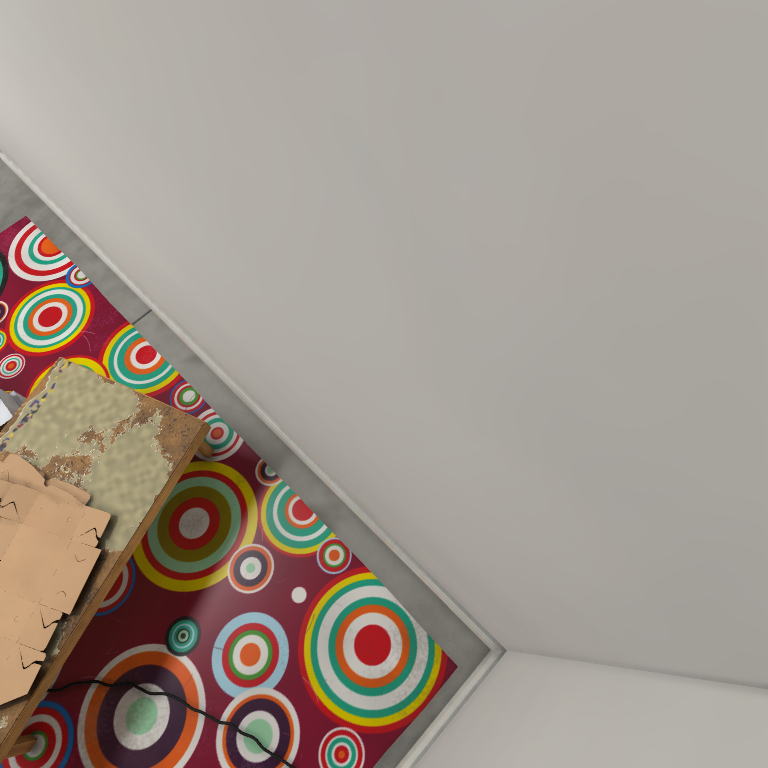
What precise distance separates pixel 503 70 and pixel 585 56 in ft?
0.070

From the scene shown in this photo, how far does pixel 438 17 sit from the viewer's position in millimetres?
122

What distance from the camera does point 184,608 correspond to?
1213mm

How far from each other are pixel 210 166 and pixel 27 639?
3.470ft

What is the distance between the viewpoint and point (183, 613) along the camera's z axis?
1209 millimetres

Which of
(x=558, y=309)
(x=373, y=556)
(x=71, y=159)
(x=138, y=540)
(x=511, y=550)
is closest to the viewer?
(x=558, y=309)

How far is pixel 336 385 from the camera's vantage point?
485 millimetres

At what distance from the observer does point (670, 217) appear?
0.114m

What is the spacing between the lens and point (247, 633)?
1182 millimetres

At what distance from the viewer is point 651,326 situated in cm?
14.1

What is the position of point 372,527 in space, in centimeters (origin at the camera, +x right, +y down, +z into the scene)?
(-2.5, 31.8, 118.4)

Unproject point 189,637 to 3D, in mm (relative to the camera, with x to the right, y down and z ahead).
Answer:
(-432, 563, 1186)

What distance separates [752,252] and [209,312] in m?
0.750

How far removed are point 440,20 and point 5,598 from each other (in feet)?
4.137

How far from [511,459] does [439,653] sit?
100.6 centimetres

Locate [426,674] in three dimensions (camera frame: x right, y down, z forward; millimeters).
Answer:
(89, 611, 1124)

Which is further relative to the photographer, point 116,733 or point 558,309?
point 116,733

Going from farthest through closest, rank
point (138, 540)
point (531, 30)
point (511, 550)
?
point (138, 540), point (511, 550), point (531, 30)

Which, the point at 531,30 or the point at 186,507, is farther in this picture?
the point at 186,507

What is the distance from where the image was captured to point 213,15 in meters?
0.194

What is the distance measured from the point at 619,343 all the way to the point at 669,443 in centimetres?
4.2

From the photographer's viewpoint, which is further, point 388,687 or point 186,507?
point 186,507

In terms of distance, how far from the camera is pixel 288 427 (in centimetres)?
114.3
